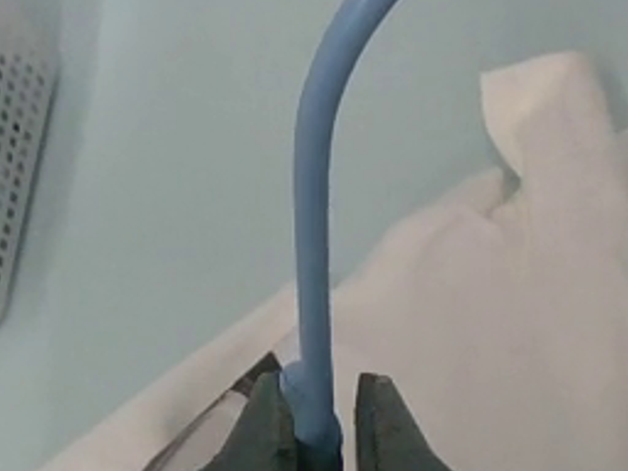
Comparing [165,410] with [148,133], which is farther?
[148,133]

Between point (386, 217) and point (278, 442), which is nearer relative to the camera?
point (278, 442)

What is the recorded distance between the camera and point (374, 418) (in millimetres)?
117

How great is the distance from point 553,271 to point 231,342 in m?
0.17

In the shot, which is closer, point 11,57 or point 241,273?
point 241,273

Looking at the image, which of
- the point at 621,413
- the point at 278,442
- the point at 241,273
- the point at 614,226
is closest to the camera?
the point at 278,442

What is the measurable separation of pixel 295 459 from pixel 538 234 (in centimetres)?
31.2

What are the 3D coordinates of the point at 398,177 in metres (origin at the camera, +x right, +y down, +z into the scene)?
(0.042, -0.028, 0.474)

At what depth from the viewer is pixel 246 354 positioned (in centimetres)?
47.5

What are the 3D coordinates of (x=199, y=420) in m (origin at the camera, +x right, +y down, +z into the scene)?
(-0.057, 0.093, 0.477)

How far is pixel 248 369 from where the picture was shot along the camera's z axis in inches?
18.55

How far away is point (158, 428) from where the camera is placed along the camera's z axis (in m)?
0.48

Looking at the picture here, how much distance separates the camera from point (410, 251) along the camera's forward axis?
0.43 metres

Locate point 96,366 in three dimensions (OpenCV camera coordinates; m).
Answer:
(-0.121, 0.074, 0.536)

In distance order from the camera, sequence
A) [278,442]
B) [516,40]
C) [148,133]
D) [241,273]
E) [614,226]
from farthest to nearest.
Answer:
1. [148,133]
2. [241,273]
3. [516,40]
4. [614,226]
5. [278,442]

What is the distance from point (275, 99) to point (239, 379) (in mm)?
161

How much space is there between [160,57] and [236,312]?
192 millimetres

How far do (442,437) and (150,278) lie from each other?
21.3cm

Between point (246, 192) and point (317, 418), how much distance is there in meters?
0.40

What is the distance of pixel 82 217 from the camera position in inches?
23.16

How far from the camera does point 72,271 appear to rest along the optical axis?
1.886 feet

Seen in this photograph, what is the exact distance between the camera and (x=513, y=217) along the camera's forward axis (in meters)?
0.42

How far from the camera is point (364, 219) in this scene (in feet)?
1.56
